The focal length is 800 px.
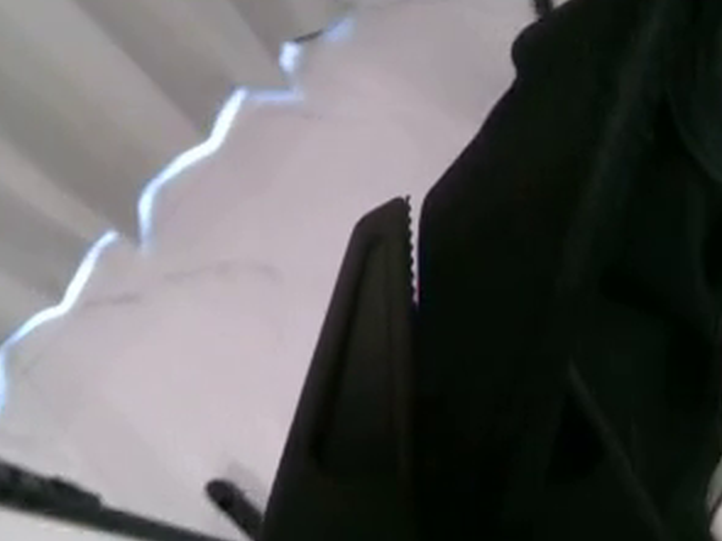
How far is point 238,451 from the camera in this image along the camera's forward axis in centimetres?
123.5

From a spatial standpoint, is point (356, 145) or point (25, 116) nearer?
point (25, 116)

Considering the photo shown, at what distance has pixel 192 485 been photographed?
4.055 feet

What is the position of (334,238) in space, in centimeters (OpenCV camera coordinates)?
(-4.7, -5.4, 134.5)

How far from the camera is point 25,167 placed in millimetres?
1222

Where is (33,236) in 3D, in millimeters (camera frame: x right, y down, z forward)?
(-545, -57, 1308)

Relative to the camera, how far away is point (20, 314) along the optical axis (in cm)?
138.6

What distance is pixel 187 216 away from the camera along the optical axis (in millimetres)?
1452

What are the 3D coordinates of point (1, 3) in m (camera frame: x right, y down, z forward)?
(-0.492, -0.365, 1.065)

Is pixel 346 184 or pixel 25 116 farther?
pixel 346 184

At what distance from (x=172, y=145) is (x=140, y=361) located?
0.39 metres

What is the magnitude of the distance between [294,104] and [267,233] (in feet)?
0.88

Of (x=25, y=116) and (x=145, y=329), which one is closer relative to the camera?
(x=25, y=116)

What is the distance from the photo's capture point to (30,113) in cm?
118.3

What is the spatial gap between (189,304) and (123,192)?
23.9 centimetres

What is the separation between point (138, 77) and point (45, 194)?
244 millimetres

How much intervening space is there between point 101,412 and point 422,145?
71.2 cm

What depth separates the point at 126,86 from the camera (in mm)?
1279

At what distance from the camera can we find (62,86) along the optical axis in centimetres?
119.9

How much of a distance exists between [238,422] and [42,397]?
39.2cm

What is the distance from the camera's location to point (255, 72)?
4.739 ft
